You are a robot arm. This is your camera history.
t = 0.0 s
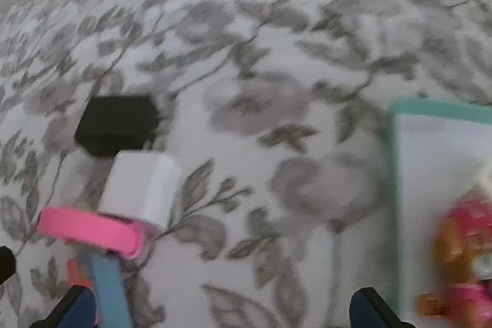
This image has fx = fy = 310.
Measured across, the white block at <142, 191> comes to 44 millimetres.
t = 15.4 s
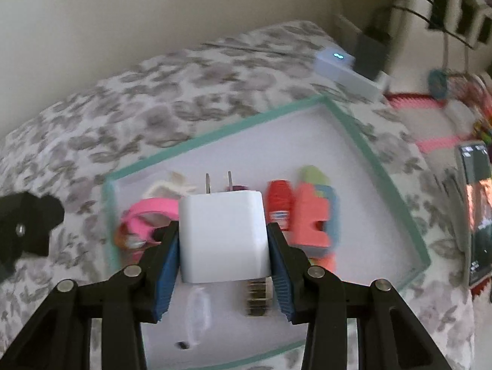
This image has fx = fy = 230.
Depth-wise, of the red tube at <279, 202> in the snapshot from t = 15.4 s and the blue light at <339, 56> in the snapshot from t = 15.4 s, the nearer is the red tube.
